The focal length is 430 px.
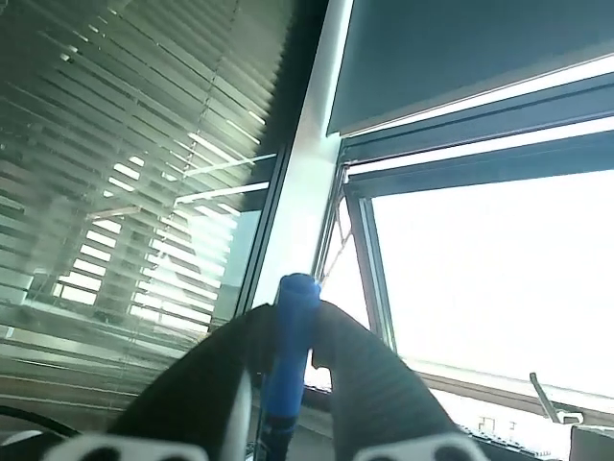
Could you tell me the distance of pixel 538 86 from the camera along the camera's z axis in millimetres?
722

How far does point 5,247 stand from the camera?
0.588 metres

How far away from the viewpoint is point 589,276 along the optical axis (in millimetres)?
722

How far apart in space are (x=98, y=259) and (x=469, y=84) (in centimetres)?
67.4

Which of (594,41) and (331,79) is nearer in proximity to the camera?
(594,41)

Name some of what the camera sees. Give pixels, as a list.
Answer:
- pen (289, 358)

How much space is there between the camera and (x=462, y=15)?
2.569ft

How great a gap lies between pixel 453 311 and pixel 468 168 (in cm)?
29.3

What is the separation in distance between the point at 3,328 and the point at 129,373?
19.2 cm

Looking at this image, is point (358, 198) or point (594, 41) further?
point (358, 198)

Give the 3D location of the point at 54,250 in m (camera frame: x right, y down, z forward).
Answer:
(-0.383, 0.028, 0.630)

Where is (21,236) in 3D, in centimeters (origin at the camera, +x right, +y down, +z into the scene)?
(-41.3, 0.8, 60.3)

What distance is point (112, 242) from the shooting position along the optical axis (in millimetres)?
690

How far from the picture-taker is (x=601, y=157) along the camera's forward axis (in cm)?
67.8

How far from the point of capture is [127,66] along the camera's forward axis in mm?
726

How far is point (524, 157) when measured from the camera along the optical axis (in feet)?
2.495

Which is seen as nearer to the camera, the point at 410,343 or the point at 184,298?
the point at 184,298

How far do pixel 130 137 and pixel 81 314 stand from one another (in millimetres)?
292
